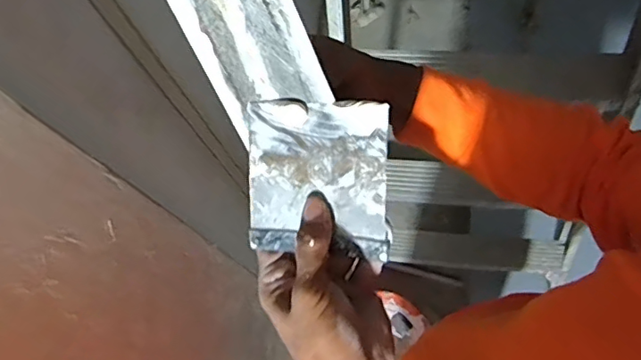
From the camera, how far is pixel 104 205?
45.7 cm

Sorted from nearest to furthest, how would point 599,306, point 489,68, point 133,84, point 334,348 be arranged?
point 599,306
point 334,348
point 133,84
point 489,68

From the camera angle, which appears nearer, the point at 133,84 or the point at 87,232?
the point at 87,232

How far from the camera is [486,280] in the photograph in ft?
4.86

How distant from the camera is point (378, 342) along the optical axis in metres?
0.36

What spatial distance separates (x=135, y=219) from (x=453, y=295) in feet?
3.79

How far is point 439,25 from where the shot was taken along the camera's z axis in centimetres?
170.8

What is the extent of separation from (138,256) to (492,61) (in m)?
0.55

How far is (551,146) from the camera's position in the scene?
1.498 ft

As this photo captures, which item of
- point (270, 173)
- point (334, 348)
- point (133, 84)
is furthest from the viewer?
point (133, 84)

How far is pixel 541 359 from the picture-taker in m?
0.30

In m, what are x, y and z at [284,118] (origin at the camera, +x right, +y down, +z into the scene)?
(-0.024, -0.042, 0.362)

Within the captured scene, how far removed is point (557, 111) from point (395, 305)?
999 millimetres

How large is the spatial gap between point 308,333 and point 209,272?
15.23 inches

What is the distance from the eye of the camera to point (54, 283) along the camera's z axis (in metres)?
0.40

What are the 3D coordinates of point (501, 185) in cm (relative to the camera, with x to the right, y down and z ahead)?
(16.5, 0.5, 49.0)

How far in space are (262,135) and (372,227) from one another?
0.327 ft

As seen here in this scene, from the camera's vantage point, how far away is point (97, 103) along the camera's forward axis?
0.54 m

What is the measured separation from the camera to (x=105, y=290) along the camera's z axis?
1.529ft

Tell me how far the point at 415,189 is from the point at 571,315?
0.73 m

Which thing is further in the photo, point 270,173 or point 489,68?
point 489,68

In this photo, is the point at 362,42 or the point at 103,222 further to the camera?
the point at 362,42

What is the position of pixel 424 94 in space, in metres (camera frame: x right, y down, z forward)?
(0.088, -0.072, 0.453)
